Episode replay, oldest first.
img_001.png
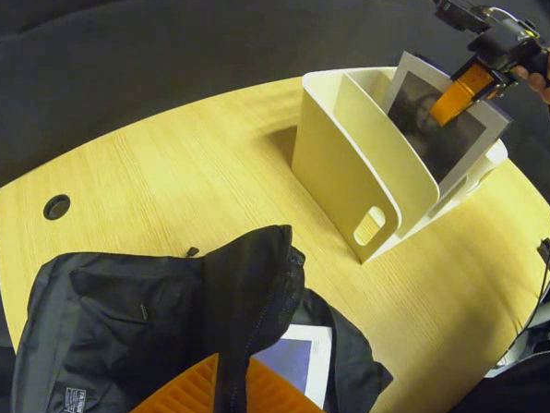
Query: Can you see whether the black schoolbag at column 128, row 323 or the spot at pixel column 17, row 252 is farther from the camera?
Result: The spot at pixel column 17, row 252 is more distant.
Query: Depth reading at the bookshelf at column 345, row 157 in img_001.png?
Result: Approximately 35.7 centimeters.
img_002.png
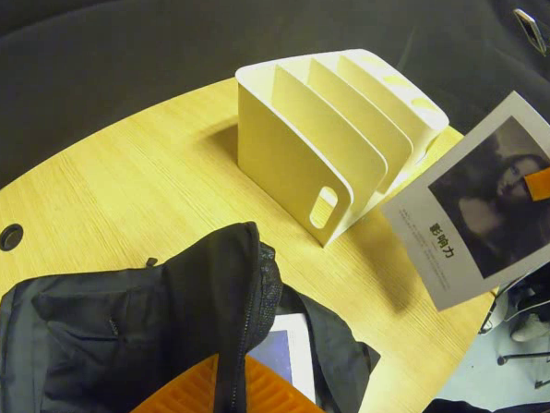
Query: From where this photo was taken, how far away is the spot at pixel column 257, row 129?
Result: Looks like 39.6 centimeters.
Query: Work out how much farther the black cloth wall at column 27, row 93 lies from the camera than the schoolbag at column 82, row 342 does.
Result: About 7.8 centimeters.
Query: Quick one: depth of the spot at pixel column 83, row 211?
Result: Around 39.8 centimeters.
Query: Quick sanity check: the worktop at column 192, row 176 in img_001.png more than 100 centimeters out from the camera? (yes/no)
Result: no
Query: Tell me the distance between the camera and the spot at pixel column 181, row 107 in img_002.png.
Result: Depth: 59.2 centimeters.
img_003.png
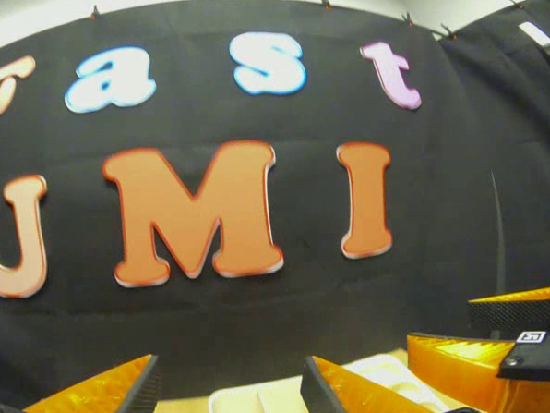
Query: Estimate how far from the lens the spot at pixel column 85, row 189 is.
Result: I'd say 54.3 centimeters.
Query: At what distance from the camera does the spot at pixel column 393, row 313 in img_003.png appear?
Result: I'd estimate 73.4 centimeters.
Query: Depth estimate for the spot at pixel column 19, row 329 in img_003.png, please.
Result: Somewhere near 45.9 centimeters.
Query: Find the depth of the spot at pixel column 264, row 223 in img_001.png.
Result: The depth is 43.6 centimeters.
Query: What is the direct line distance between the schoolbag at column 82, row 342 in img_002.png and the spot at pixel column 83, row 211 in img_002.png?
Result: That's roughly 25.2 centimeters.
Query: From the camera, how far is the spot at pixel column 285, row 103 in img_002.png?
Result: Depth: 43.6 centimeters.
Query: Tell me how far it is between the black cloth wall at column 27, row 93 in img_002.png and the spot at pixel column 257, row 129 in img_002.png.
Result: Roughly 37.0 centimeters.
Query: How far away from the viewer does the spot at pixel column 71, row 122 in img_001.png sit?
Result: Roughly 42.3 centimeters.
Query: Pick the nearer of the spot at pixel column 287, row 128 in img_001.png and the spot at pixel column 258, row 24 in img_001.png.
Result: The spot at pixel column 258, row 24 in img_001.png is closer.
